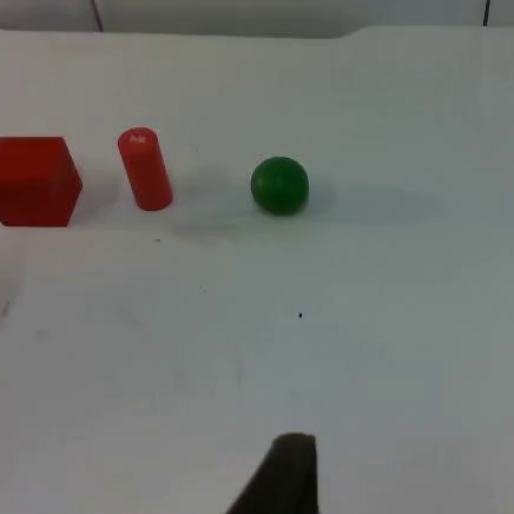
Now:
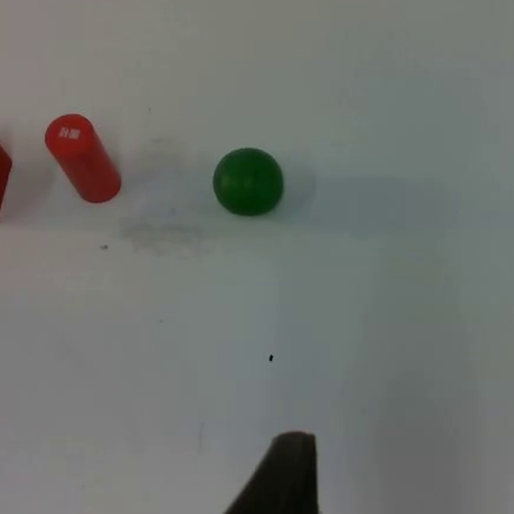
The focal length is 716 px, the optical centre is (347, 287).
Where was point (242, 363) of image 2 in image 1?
[275, 320]
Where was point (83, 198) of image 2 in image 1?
[140, 207]
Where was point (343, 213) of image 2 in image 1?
[359, 213]
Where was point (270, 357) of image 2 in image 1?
[299, 315]
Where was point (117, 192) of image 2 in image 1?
[169, 203]
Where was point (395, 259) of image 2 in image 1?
[405, 244]
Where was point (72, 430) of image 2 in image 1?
[126, 373]
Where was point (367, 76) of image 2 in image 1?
[374, 122]
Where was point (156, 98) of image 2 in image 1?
[202, 141]
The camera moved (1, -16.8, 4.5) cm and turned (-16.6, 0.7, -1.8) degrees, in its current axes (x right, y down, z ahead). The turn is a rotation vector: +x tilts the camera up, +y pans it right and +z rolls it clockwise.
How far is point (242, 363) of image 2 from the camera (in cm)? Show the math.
Match in image 1: (275, 320)
Lens distortion: small
Without the rotation = (275, 320) rotated by (16.6, -0.7, 1.8) degrees = (266, 106)
Parallax in y = 106 - 363 = -257 px
Pixels from centre = 106 - 287 = -181 px
Depth = (focal length × move down - pixels from centre × move ahead) / parallax = (716 × (-16.8) - (-181) × 4.5) / (-257) = (-12028.8 - (-814.5)) / (-257) = -11214.3 / (-257) = 43.6 cm
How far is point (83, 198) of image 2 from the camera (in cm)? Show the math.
Match in image 1: (140, 207)
Lens distortion: small
Without the rotation = (140, 207) rotated by (16.6, -0.7, 1.8) degrees = (120, -25)
Parallax in y = -25 - 198 = -223 px
Pixels from centre = -25 - 287 = -312 px
Depth = (focal length × move down - pixels from centre × move ahead) / parallax = (716 × (-16.8) - (-312) × 4.5) / (-223) = (-12028.8 - (-1404)) / (-223) = -10624.8 / (-223) = 47.6 cm
